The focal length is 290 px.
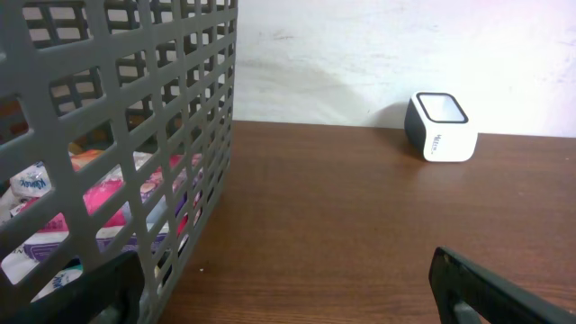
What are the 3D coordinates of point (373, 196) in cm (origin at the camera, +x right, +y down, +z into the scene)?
(12.1, 4.8, 41.6)

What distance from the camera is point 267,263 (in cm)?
30.7

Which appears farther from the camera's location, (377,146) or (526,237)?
(377,146)

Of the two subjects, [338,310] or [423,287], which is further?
[423,287]

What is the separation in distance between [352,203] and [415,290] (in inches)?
5.48

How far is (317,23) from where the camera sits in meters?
0.537

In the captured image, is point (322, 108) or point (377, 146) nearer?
point (377, 146)

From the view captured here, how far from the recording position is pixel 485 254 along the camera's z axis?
330 mm

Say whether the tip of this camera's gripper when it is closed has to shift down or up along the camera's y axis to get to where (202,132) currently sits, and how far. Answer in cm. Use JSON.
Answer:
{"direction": "up", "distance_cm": 6.1}

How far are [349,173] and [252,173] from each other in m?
0.153

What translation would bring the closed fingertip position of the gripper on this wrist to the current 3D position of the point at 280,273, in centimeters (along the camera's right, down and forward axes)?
(-0.8, 7.8, 20.1)

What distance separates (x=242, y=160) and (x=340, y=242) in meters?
0.223

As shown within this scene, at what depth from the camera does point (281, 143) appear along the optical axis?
0.547m

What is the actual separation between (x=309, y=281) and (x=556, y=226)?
340 mm

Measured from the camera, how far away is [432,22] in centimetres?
52.4

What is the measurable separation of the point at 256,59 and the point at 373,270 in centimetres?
44.3

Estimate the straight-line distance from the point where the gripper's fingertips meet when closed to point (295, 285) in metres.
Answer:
0.208

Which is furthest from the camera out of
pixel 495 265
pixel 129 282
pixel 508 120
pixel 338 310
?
pixel 508 120

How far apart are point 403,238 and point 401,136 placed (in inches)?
11.81

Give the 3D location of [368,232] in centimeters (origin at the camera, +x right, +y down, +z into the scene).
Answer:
(9.6, 8.4, 35.2)

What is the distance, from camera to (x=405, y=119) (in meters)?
0.590

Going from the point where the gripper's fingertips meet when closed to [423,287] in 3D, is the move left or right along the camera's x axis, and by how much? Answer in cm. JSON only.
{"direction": "right", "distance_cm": 13.5}

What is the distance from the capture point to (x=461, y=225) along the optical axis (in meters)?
0.370

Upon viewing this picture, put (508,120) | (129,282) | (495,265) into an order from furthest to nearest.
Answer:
(508,120), (495,265), (129,282)

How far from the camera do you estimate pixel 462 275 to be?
7.9 cm

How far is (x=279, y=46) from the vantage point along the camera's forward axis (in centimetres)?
56.1

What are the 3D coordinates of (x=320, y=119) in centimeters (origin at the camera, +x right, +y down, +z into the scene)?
(6.8, -9.4, 63.2)
